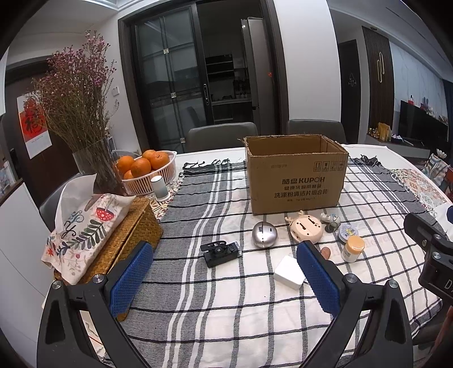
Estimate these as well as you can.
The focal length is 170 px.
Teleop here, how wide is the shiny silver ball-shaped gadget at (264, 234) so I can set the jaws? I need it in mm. 52 millimetres
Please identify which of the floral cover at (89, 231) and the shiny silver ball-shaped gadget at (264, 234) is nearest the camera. the floral cover
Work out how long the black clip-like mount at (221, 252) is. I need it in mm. 69 millimetres
